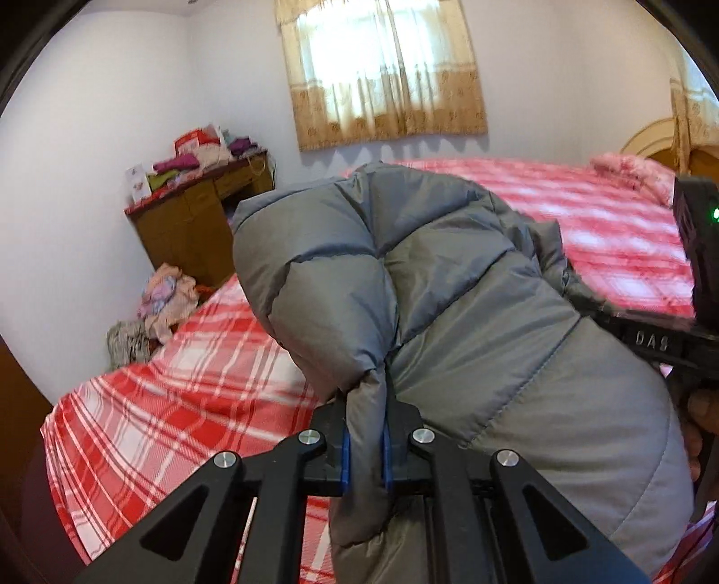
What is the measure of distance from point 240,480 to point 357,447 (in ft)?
0.12

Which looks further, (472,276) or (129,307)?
(129,307)

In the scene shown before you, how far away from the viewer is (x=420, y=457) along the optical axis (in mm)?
70

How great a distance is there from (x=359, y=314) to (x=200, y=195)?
5.680ft

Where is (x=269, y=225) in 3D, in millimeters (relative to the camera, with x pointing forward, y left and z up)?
(126, 45, 40)

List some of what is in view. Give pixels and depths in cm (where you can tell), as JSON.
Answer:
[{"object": "grey quilted puffer jacket", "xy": [450, 280], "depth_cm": 13.0}, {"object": "wooden desk", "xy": [197, 224], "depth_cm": 138.1}, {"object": "curtained window", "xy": [385, 67]}]

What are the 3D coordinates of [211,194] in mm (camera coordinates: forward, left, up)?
(1461, 943, 715)

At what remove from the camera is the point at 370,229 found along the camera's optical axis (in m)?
0.15

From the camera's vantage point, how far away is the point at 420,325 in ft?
0.41

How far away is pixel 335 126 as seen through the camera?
1754 mm

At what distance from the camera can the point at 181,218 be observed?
1.26m

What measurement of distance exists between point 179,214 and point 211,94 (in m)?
1.55

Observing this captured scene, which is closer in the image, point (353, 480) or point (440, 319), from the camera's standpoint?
point (353, 480)

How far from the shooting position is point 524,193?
2.220 feet

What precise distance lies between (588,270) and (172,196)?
5.759ft

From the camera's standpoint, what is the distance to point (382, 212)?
0.494 ft

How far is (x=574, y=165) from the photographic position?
4.842 feet

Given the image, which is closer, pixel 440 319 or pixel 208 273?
pixel 440 319
